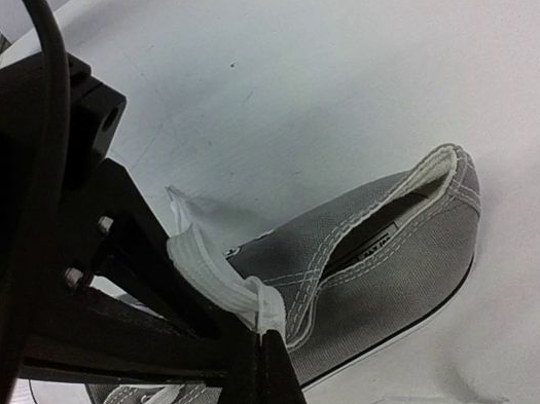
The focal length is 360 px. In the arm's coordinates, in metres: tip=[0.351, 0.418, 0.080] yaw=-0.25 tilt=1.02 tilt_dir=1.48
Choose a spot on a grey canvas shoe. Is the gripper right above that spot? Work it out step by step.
Grey canvas shoe: pixel (371, 261)
Spot straight below the gripper: (291, 343)
Error right in the picture ≈ 0.032 m
Error up in the picture ≈ 0.029 m
Picture right, in the arm's axes = (cos(yaw), sin(yaw)) = (cos(-0.25), sin(-0.25)) = (0.969, -0.247)
Picture up, in the arm's axes = (-sin(yaw), cos(yaw)) = (0.247, 0.969)
Move = error right × picture right + error up × picture up = 0.032 × (0.969, -0.247) + 0.029 × (0.247, 0.969) = (0.038, 0.020) m
New position = tip + move = (0.351, 0.418) + (0.038, 0.020) = (0.389, 0.438) m
Distance to move = √(0.038² + 0.020²) = 0.043 m
Lined up (within 0.02 m)? 0.043 ≥ 0.02, so no
